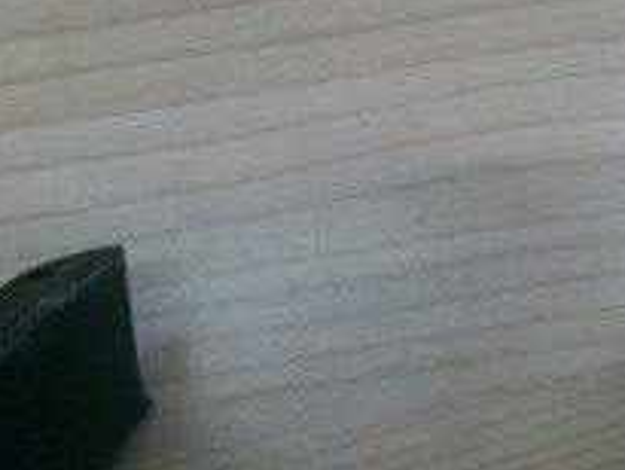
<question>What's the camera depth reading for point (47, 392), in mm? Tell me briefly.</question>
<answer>Roughly 70 mm.</answer>
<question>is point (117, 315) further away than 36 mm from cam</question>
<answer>Yes</answer>
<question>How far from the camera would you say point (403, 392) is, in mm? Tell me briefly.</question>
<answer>Depth: 96 mm.</answer>
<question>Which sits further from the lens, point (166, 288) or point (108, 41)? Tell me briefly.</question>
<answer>It would be point (108, 41).</answer>
